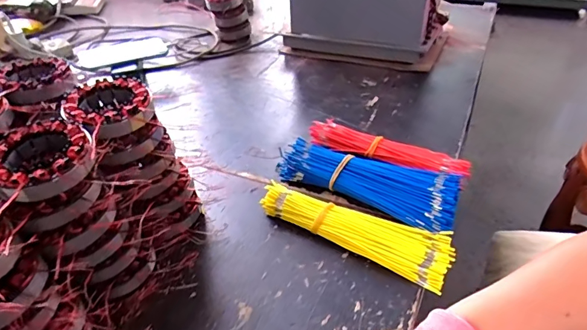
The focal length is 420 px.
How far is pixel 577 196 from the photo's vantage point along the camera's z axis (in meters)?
0.901

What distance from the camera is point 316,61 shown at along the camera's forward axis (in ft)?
3.045

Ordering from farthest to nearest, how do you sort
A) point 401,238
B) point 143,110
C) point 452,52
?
point 452,52, point 401,238, point 143,110

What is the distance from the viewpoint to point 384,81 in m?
0.848

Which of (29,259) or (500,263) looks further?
(500,263)

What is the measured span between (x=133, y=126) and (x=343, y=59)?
0.587 m

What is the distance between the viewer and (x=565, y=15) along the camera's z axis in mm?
2375

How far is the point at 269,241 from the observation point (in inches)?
20.76

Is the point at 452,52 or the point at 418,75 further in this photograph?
the point at 452,52

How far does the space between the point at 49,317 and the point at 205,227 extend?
0.212 meters

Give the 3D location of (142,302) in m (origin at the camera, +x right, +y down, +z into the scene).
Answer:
(-0.166, 0.151, 0.467)

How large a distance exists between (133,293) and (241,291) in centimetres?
12.1

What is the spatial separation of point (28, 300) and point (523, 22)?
270.6cm

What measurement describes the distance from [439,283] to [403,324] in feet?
0.210

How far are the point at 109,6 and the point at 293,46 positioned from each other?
73.4 cm

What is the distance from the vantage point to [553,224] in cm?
98.0

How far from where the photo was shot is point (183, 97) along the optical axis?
0.845 metres

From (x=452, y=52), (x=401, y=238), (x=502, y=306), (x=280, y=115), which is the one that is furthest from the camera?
(x=452, y=52)

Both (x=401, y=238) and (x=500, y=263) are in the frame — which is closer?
(x=401, y=238)

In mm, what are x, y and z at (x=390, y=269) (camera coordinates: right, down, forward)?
(109, 118, 476)

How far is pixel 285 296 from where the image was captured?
462 millimetres

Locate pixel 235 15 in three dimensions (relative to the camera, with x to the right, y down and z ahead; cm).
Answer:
(-13.8, -35.7, 101.4)

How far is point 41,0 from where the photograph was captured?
1.213 metres
